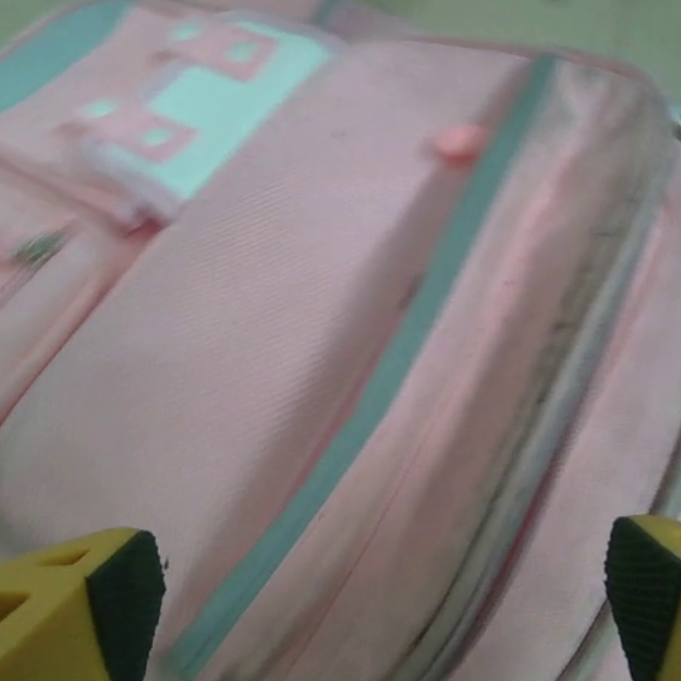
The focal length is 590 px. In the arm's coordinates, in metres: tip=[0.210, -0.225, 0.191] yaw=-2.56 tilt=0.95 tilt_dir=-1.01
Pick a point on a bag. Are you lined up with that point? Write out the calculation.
Bag: pixel (443, 315)
Going straight down, the gripper lands at: (370, 577)
Gap right in the image: about 0.019 m
Gap up in the image: about 0.065 m
Image right, in the arm's axes = (cos(yaw), sin(yaw)) = (cos(-2.56), sin(-2.56)) = (-0.836, -0.549)
Image up, in the arm's axes = (-sin(yaw), cos(yaw)) = (0.549, -0.836)
Move = gap right * image right + gap up * image up = 0.019 * (-0.836, -0.549) + 0.065 * (0.549, -0.836) = (0.020, -0.065) m
Target = tip + move = (0.210, -0.225) + (0.020, -0.065) = (0.230, -0.290) m
Length of the move = sqrt(0.020^2 + (-0.065)^2) = 0.068 m
Lined up (within 0.02 m)? 0.068 >= 0.02, so no
